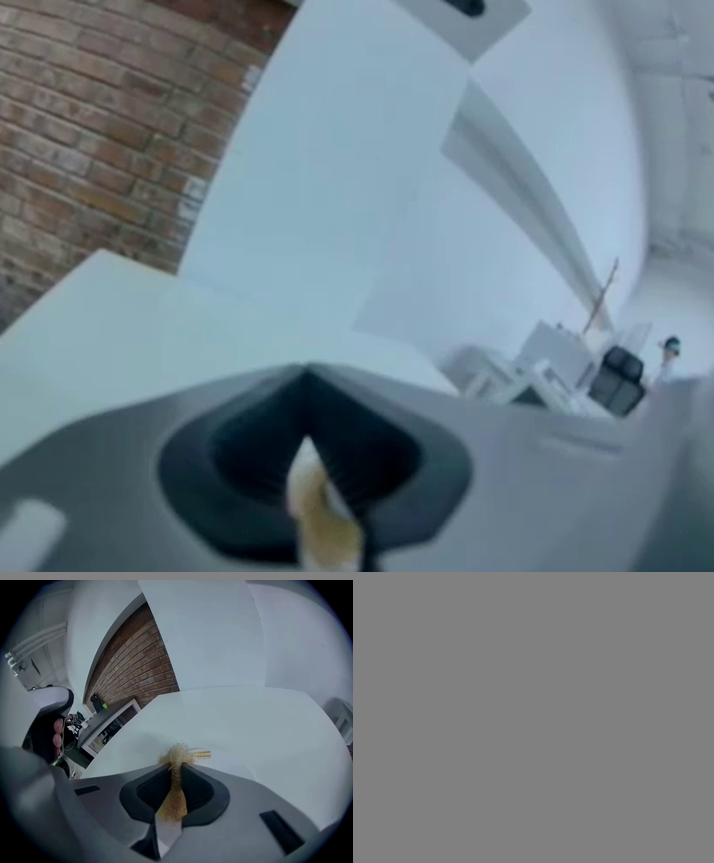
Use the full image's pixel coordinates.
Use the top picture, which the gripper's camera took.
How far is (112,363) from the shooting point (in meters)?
0.204

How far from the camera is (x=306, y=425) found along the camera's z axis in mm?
109

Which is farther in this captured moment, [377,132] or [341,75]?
[377,132]

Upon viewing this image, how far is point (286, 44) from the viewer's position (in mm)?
323

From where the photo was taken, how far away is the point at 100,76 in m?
0.290

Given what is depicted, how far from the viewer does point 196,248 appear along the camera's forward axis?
0.415 m

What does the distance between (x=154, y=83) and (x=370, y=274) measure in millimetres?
680

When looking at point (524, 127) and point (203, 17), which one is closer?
point (203, 17)

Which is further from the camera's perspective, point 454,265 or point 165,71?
point 454,265

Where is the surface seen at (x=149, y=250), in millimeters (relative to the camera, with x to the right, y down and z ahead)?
(-523, -74, 533)

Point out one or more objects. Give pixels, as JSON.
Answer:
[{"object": "brick wall", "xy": [39, 122]}]

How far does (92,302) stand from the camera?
238mm

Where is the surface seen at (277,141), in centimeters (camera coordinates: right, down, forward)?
(-13.2, -25.2, 39.6)

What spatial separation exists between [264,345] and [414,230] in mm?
627

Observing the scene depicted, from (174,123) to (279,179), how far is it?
0.326 meters

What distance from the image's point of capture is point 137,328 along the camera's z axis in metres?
0.265

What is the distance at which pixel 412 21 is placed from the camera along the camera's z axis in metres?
0.392

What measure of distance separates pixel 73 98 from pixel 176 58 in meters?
0.274
